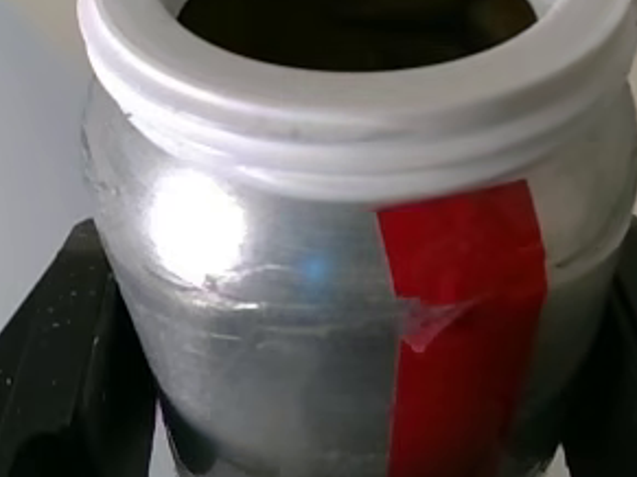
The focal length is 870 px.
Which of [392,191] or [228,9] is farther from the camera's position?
[228,9]

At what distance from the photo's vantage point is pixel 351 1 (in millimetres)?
95

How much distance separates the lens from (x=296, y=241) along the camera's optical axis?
0.069 metres

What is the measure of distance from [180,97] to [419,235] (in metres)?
0.021

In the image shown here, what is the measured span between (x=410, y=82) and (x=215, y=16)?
3.3 centimetres

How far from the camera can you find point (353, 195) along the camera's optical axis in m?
0.067

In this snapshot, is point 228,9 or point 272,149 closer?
point 272,149

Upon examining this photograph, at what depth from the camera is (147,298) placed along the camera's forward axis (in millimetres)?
78

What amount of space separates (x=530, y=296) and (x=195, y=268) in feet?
0.090

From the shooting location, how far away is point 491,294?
0.228ft

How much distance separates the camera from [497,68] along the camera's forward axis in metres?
0.066

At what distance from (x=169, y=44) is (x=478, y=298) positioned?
3.2cm

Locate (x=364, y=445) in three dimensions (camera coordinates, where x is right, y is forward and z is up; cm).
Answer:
(0.4, 8.0, -1.9)

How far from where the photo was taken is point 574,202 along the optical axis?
0.073m

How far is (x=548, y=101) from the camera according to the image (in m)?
0.067

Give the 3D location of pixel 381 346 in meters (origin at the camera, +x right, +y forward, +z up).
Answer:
(0.005, 0.071, -0.009)

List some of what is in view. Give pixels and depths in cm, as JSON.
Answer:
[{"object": "bottle", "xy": [357, 246], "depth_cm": 6.8}]
